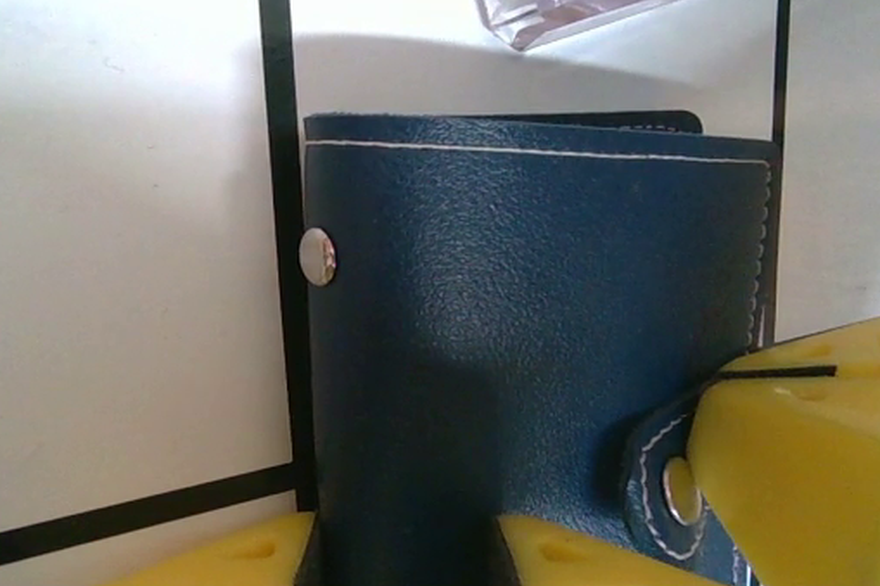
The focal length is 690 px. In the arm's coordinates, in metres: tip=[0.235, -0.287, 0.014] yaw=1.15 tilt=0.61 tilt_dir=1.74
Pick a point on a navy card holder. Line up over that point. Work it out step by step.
Navy card holder: pixel (522, 362)
Where the gripper would land: (409, 547)
Gap right in the picture ≈ 0.008 m
Gap up in the picture ≈ 0.028 m
Picture right, in the arm's axes = (cos(yaw), sin(yaw)) = (cos(1.15), sin(1.15)) = (0.408, 0.913)
Picture up, in the arm's axes = (-sin(yaw), cos(yaw)) = (-0.913, 0.408)
Move = gap right × picture right + gap up × picture up = 0.008 × (0.408, 0.913) + 0.028 × (-0.913, 0.408) = (-0.022, 0.019) m
Target = tip + move = (0.235, -0.287) + (-0.022, 0.019) = (0.213, -0.268) m
Distance to move = √((-0.022)² + 0.019²) = 0.029 m
Lined up to begin with (within 0.02 m)? 0.029 ≥ 0.02, so no
